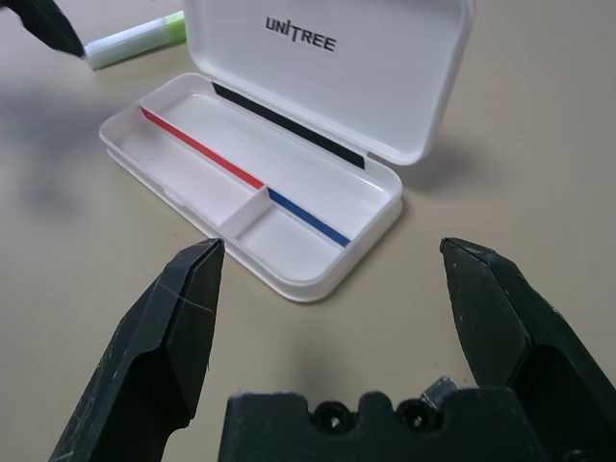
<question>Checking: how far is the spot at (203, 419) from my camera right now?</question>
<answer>153 mm</answer>
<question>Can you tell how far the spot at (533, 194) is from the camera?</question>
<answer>197 mm</answer>
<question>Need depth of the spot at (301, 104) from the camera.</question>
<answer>244 mm</answer>
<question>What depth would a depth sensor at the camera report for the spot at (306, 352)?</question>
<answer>164 mm</answer>
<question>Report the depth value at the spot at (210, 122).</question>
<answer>268 mm</answer>
